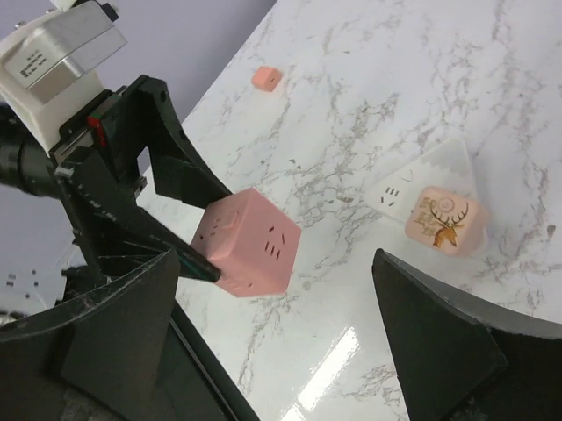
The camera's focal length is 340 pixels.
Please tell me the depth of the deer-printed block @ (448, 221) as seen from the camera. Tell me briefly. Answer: Measured from the camera, the deer-printed block @ (448, 221) is 32.3 cm away.
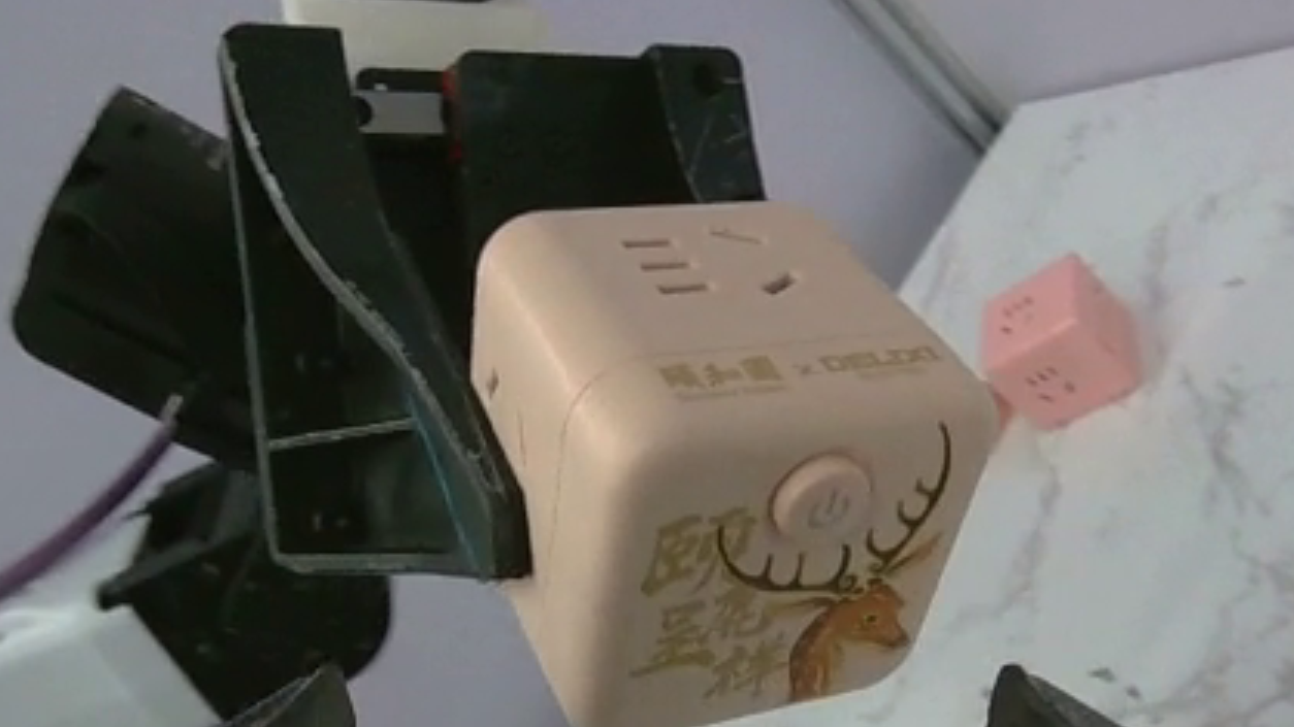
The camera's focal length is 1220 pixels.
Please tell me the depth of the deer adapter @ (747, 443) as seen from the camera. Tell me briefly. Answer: Measured from the camera, the deer adapter @ (747, 443) is 14.3 cm away.
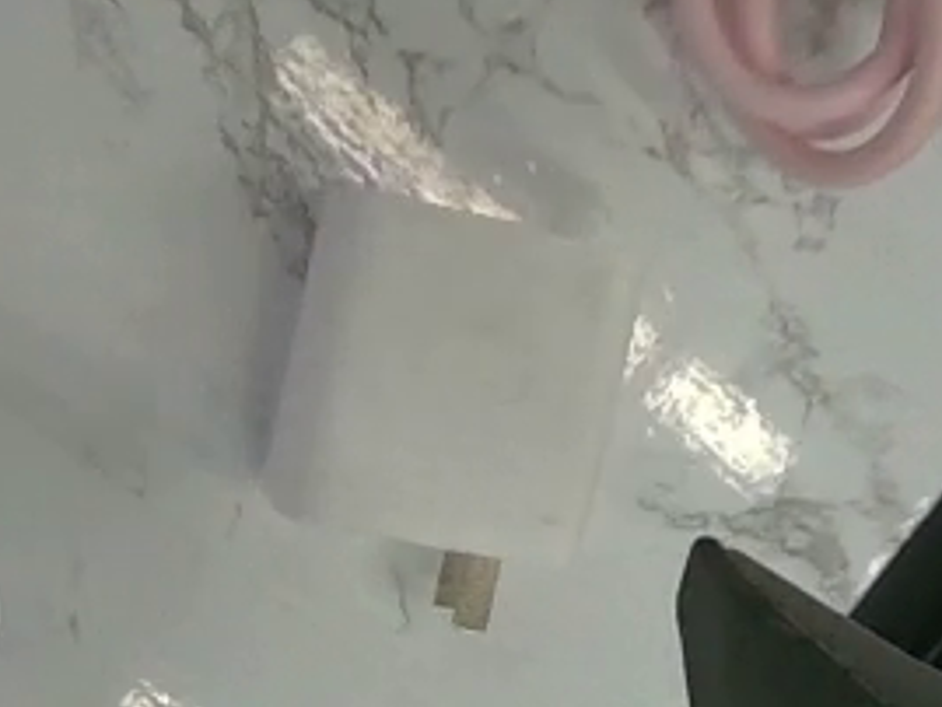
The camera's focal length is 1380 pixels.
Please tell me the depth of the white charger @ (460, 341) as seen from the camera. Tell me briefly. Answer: Measured from the camera, the white charger @ (460, 341) is 22.3 cm away.
